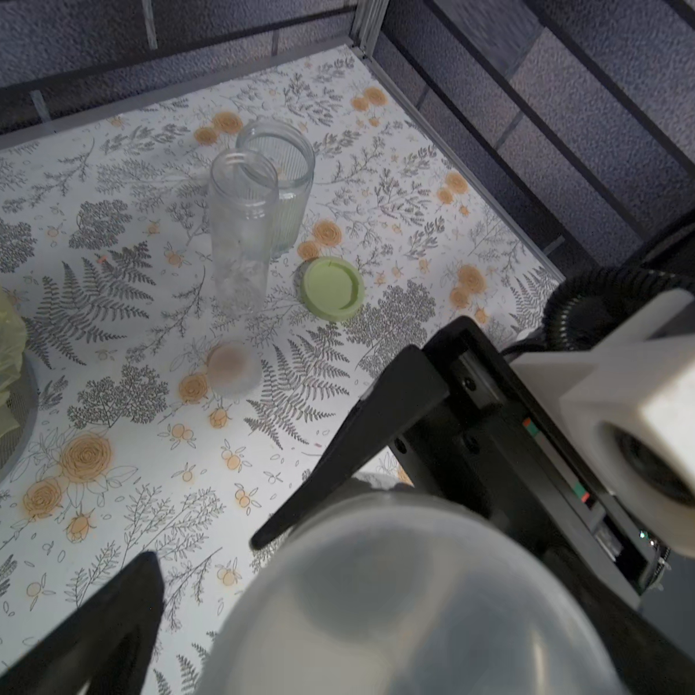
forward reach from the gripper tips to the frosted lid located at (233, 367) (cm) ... 30
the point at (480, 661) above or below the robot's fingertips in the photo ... below
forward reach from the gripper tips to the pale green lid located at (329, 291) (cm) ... 40
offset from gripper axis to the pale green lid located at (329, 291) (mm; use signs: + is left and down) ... (21, 76)
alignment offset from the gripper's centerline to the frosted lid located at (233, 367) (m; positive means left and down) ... (0.12, 0.12)
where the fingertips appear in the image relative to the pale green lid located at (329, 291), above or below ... below
